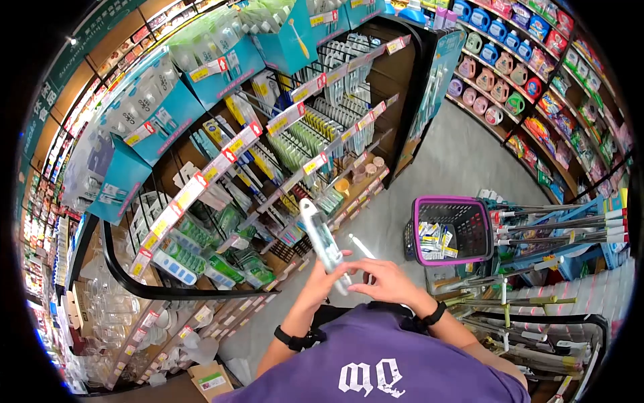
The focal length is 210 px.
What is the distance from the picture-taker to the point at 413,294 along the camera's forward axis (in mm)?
378

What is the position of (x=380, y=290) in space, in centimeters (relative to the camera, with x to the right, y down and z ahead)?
(10.3, 15.9, 38.4)

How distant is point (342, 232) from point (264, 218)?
0.617 meters

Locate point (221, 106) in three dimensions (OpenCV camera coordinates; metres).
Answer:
(-0.360, -0.346, 0.560)

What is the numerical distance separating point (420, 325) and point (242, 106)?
78.3 cm

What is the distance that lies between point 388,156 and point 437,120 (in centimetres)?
139.1

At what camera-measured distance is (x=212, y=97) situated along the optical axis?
42.7 cm

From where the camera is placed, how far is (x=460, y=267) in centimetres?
148.9

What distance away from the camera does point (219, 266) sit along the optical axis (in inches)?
29.06

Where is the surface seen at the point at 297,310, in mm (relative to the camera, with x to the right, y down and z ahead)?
(-64, 202, 381)

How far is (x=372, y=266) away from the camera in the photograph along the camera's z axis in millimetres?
403

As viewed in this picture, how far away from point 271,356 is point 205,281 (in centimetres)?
51.5

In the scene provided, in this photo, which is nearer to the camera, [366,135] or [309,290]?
[309,290]

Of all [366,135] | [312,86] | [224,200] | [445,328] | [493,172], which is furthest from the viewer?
[493,172]

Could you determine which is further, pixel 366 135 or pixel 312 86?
pixel 366 135

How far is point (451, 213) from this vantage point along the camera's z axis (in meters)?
1.433

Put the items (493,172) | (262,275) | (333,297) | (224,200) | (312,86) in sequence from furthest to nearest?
(493,172)
(333,297)
(262,275)
(224,200)
(312,86)

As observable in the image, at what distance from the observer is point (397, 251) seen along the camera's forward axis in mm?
1590

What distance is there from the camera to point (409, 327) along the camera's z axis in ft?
1.261

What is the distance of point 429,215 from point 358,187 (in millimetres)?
661

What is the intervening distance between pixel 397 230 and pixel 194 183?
5.136ft

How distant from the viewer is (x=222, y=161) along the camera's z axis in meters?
0.391

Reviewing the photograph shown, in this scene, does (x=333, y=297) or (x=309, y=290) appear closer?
(x=309, y=290)
